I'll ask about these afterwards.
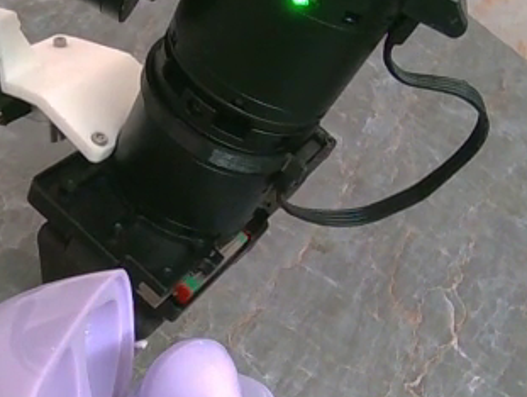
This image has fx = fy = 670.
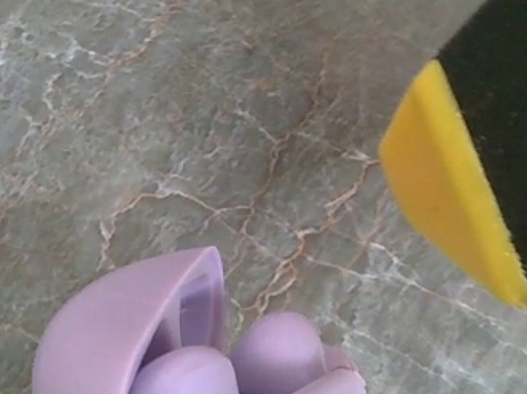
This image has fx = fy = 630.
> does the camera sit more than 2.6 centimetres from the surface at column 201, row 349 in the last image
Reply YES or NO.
YES.
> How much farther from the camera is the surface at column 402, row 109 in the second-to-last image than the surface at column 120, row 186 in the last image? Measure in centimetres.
38.8 centimetres.
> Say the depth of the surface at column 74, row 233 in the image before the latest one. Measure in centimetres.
21.8 centimetres.
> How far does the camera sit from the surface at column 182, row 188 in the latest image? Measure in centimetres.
13.9 centimetres.
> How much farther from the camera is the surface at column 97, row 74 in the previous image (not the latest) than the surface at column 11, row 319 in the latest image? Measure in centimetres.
13.7 centimetres.
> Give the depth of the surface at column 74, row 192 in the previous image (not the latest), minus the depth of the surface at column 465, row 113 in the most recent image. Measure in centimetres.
14.5 centimetres.
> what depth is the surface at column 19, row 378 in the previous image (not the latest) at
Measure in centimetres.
5.8 centimetres.
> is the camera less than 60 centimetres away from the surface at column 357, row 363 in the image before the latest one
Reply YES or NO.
YES.
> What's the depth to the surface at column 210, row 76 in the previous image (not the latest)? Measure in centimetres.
19.4 centimetres.
